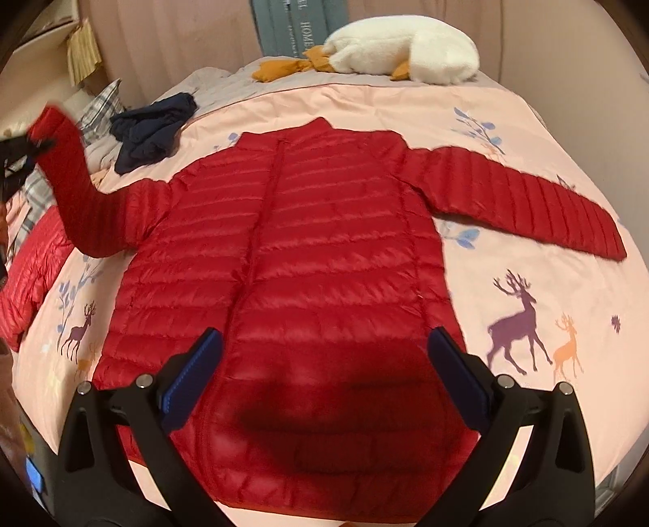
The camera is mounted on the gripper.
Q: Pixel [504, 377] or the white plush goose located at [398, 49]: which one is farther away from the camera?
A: the white plush goose located at [398, 49]
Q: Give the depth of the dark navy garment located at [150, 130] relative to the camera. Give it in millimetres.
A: 508mm
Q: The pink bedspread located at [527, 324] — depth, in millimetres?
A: 185mm
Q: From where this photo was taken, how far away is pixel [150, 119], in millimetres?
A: 515mm
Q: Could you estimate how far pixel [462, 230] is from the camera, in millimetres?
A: 271mm
